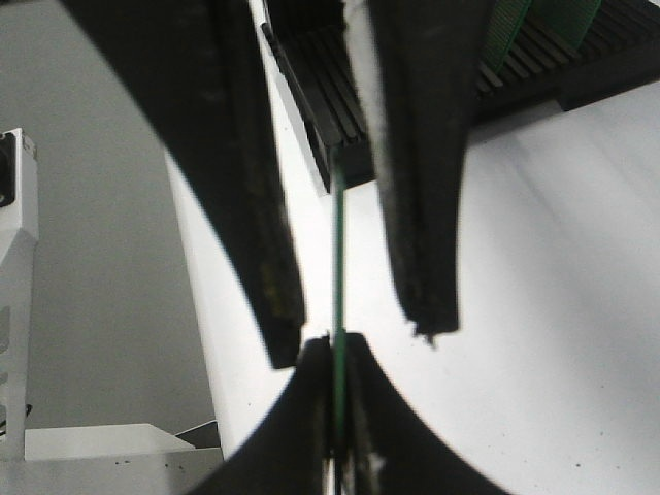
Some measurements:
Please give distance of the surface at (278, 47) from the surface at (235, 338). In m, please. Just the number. 0.243
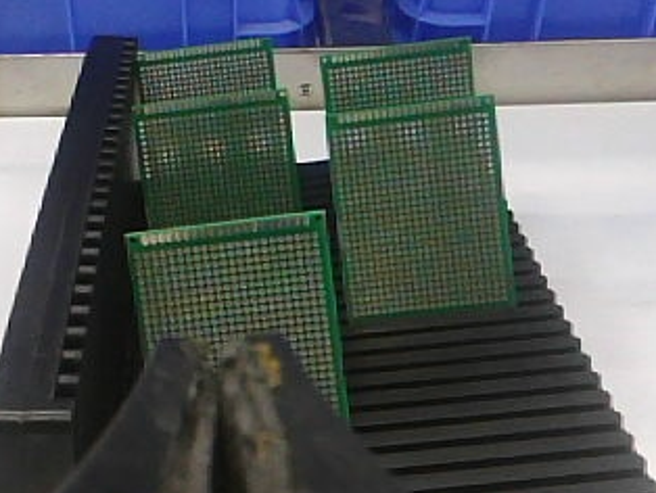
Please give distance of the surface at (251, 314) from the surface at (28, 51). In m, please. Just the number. 0.323
